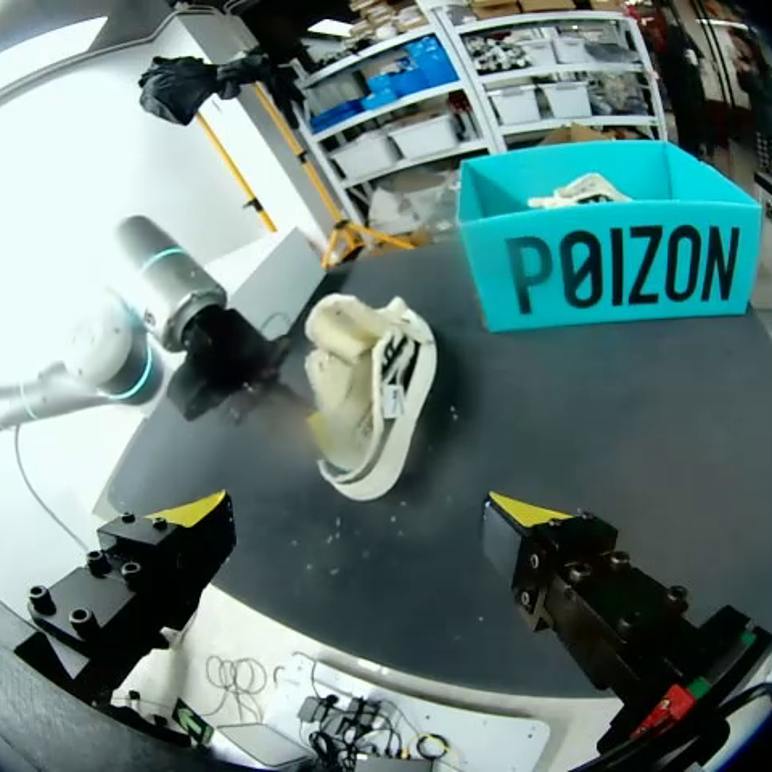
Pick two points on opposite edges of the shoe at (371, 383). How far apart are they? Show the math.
True size ≈ 19.6 cm
Opposite edges: (371, 309), (371, 497)
Apparent size = 497 - 309 = 188 px
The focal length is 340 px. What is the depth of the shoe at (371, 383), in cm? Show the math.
Distance from the camera = focal length · true size / apparent size = 340 · 19.6 / 188 = 35.4 cm
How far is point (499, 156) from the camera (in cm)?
44.9
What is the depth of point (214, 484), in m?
0.46
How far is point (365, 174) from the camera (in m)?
2.11
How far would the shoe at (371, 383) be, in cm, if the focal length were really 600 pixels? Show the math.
Distance from the camera = focal length · true size / apparent size = 600 · 19.6 / 188 = 62.6 cm
